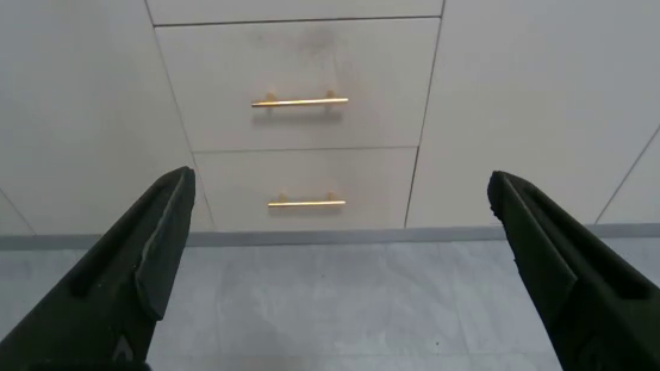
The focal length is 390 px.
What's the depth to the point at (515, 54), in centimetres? 60.7 centimetres.
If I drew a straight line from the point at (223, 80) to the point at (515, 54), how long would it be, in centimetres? 45.4 centimetres.
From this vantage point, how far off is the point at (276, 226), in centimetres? 85.8 centimetres.
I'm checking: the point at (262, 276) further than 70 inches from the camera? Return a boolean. False
